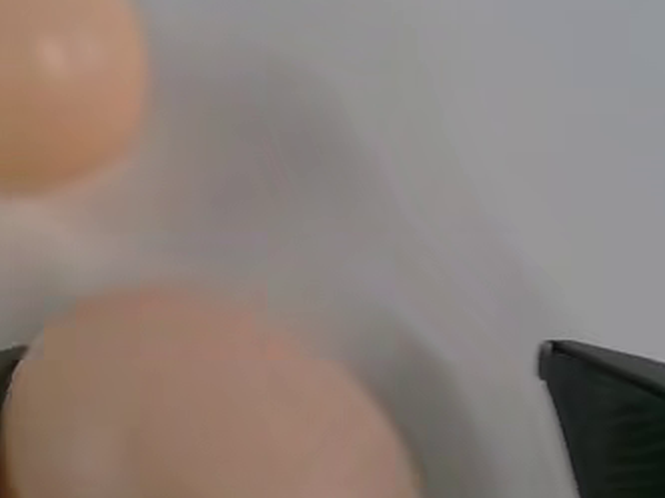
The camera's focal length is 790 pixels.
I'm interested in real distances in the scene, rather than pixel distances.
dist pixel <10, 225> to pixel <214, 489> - 6.3 cm
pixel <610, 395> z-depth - 8.7 cm
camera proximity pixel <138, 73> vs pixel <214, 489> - pixel <214, 489>
